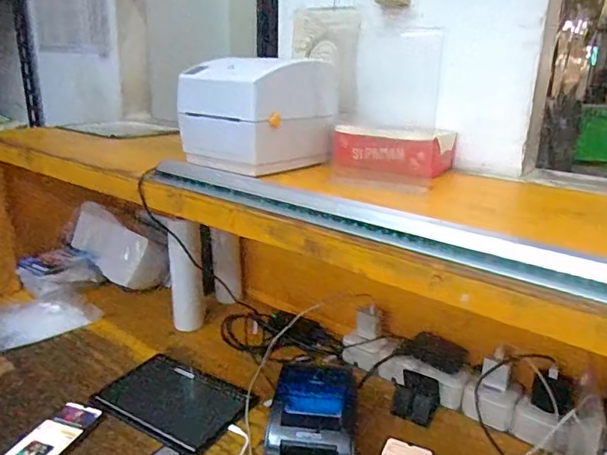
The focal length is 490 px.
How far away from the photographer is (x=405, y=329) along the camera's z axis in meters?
0.94

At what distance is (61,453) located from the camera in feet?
2.39

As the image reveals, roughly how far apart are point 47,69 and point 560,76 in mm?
2125

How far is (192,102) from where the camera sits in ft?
2.50

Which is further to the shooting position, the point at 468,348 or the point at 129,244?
the point at 129,244

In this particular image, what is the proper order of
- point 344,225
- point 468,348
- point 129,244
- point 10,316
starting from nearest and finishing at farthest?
1. point 344,225
2. point 468,348
3. point 10,316
4. point 129,244

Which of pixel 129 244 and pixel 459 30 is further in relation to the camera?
pixel 129 244

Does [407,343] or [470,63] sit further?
[407,343]

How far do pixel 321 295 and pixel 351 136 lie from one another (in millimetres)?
377

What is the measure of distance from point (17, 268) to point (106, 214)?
0.828 feet

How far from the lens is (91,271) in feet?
3.95

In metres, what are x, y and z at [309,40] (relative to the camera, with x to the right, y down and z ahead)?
(0.012, -0.356, 0.942)

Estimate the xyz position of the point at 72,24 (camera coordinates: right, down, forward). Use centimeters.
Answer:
(-66.6, -58.6, 142.5)

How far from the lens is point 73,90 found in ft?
4.91

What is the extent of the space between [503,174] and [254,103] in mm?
410

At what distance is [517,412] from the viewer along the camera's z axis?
78.3 centimetres

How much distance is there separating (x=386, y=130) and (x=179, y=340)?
0.61 m

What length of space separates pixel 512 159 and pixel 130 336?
32.86 inches

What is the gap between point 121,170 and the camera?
0.77 m

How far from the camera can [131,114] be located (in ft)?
4.73

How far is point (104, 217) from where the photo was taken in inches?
48.37

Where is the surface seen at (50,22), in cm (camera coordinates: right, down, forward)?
(-74.9, -61.0, 146.6)

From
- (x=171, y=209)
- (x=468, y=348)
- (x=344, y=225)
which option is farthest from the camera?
(x=468, y=348)
